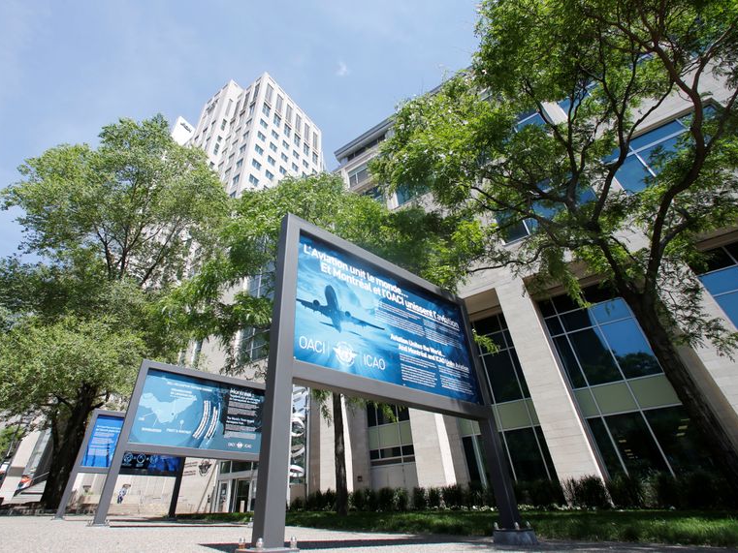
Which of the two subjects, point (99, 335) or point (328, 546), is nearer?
point (328, 546)

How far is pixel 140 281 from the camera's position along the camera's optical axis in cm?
2130

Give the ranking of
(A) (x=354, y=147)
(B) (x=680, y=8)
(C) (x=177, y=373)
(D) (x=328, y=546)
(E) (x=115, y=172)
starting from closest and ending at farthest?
(D) (x=328, y=546)
(B) (x=680, y=8)
(C) (x=177, y=373)
(E) (x=115, y=172)
(A) (x=354, y=147)

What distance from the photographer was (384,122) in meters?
36.6

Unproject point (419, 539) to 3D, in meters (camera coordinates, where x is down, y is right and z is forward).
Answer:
(4.82, 0.92, 6.49)

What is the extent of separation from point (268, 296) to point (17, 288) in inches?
488

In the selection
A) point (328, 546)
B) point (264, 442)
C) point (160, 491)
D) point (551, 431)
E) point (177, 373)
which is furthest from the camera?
point (160, 491)

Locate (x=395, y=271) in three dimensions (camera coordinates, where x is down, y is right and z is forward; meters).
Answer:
(-0.09, 0.48, 6.43)

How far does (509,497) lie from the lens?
5657 millimetres

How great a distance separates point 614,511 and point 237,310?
43.6 ft

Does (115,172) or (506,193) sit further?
(115,172)

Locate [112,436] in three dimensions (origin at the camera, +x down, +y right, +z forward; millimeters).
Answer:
(5947, -9569, 12992)

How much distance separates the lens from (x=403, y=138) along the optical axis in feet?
40.0

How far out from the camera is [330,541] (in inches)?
233

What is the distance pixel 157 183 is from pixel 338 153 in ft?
75.5

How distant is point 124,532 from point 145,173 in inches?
730

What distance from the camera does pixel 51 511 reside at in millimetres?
15177

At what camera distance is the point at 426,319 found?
666cm

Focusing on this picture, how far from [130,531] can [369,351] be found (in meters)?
7.43

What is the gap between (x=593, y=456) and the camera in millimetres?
13623

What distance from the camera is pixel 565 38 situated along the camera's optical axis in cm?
821

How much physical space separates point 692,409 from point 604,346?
9.20m
